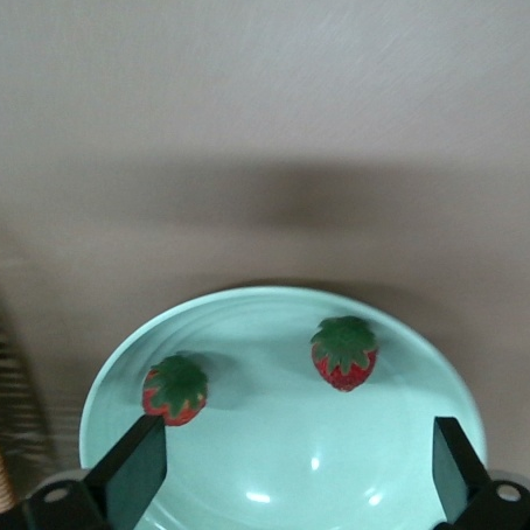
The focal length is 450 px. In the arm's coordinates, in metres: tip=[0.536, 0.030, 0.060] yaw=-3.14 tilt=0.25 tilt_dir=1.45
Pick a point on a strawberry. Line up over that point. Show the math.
Strawberry: at (344, 346)
Spot straight below the gripper: (310, 354)
Error right in the image ≈ 0.016 m
Error up in the image ≈ 0.006 m
Image right, in the arm's axes = (cos(yaw), sin(yaw)) = (cos(-3.14), sin(-3.14)) = (-1.000, -0.002)
Image up, in the arm's axes = (-sin(yaw), cos(yaw)) = (0.002, -1.000)
Move = error right × image right + error up × image up = 0.016 × (-1.000, -0.002) + 0.006 × (0.002, -1.000) = (-0.016, -0.006) m
Target = tip + move = (0.536, 0.030) + (-0.016, -0.006) = (0.520, 0.024) m
Distance to move = √((-0.016)² + (-0.006)²) = 0.017 m
Lined up before the move (within 0.02 m)? 0.017 < 0.02, so yes
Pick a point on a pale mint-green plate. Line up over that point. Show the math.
Pale mint-green plate: at (283, 453)
Spot straight below the gripper: (310, 354)
Error right in the image ≈ -0.018 m
Error up in the image ≈ -0.070 m
Image right, in the arm's axes = (cos(yaw), sin(yaw)) = (cos(-3.14), sin(-3.14)) = (-1.000, -0.002)
Image up, in the arm's axes = (-sin(yaw), cos(yaw)) = (0.002, -1.000)
Move = error right × image right + error up × image up = -0.018 × (-1.000, -0.002) + (-0.070) × (0.002, -1.000) = (0.018, 0.070) m
Target = tip + move = (0.536, 0.030) + (0.018, 0.070) = (0.554, 0.100) m
Distance to move = √(0.018² + 0.070²) = 0.072 m
Lined up before the move (within 0.02 m)? 0.072 ≥ 0.02, so no
